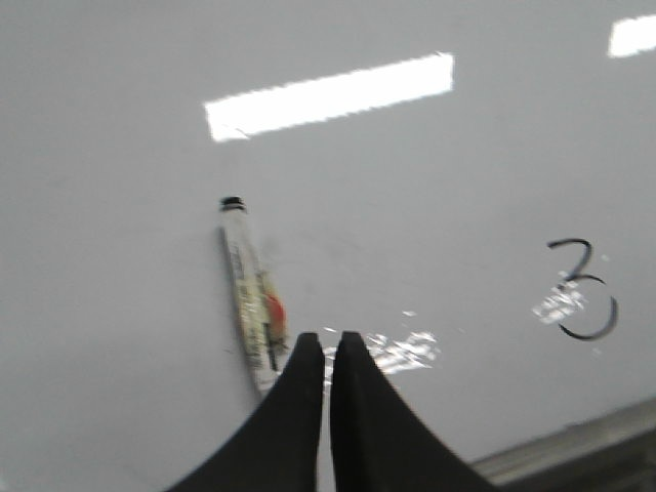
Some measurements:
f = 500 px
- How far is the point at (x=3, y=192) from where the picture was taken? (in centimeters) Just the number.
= 32
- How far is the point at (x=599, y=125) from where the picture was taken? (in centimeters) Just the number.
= 40
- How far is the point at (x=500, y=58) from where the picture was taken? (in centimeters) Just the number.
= 40
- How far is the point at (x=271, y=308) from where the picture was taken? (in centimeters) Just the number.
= 32
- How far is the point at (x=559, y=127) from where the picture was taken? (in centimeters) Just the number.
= 39
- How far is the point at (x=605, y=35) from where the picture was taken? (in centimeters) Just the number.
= 42
